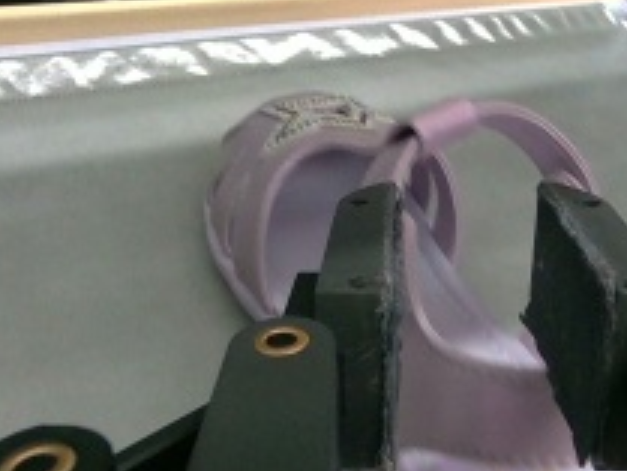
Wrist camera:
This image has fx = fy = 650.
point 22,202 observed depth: 220mm
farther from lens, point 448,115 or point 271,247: point 271,247
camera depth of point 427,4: 395mm
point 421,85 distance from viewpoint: 293mm
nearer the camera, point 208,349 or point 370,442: point 370,442
